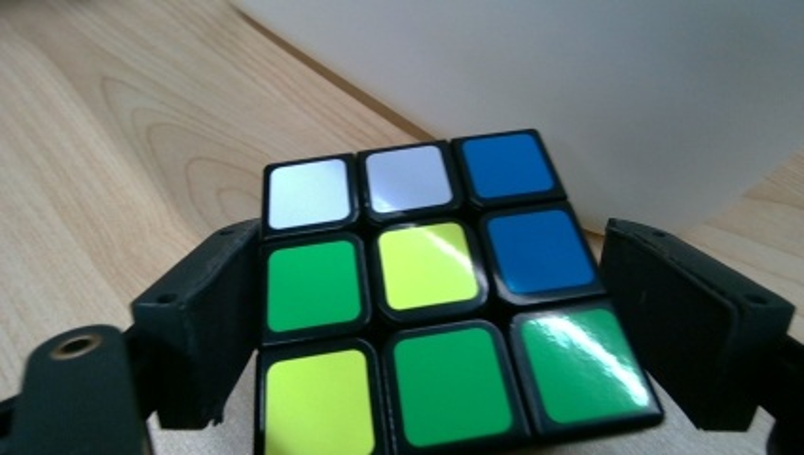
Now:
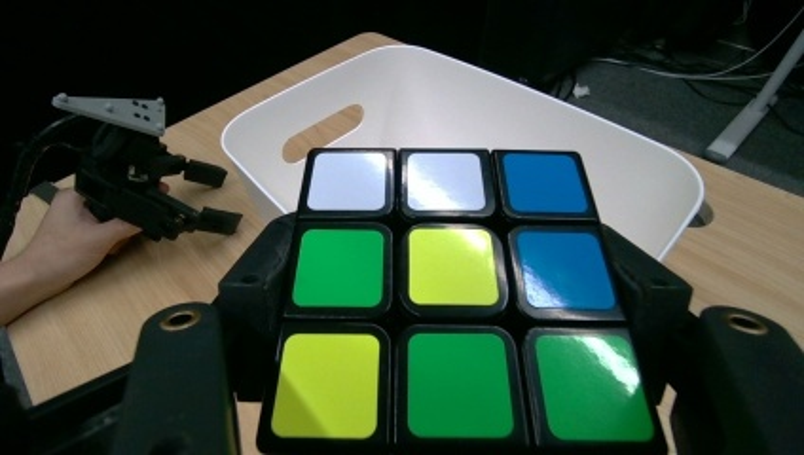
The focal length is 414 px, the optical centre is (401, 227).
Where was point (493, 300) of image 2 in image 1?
moved
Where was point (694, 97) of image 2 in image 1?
out of view
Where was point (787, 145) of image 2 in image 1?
out of view
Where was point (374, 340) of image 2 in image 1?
moved
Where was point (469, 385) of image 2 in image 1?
moved
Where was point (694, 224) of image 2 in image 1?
out of view
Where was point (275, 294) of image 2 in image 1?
on the gripper
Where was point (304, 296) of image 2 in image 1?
moved
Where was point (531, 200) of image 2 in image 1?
moved
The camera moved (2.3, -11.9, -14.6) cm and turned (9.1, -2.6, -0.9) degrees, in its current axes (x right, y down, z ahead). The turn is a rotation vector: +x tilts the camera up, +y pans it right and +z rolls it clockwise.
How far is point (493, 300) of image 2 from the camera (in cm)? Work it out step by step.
In image 1: it moved, so can't triangulate
Depth ≈ 6.9 cm
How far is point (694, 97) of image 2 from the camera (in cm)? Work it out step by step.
In image 1: out of view, so can't triangulate
Depth ≈ 159.0 cm
